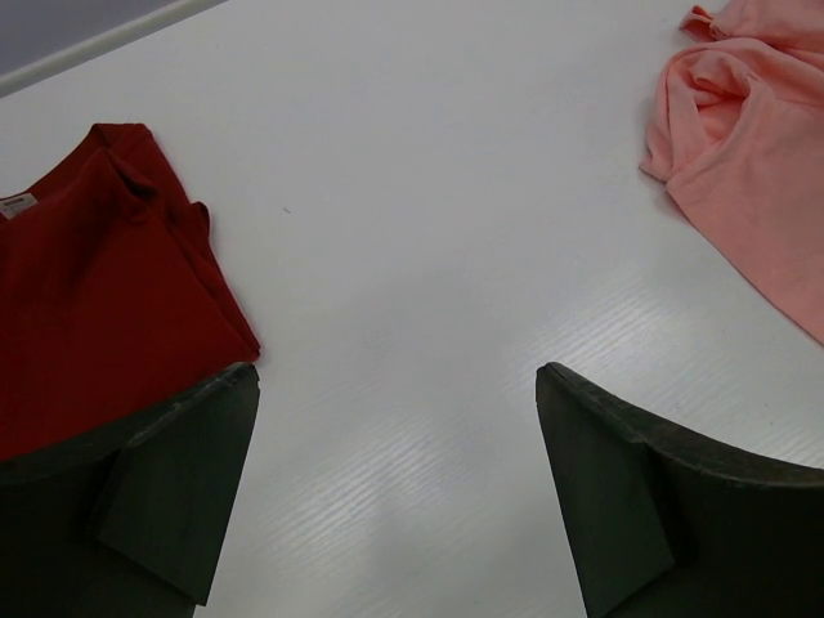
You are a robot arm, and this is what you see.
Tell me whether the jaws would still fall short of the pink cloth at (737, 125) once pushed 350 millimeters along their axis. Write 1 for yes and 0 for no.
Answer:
0
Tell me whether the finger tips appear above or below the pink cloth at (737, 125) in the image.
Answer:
Below
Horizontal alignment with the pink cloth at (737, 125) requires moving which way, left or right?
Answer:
Right
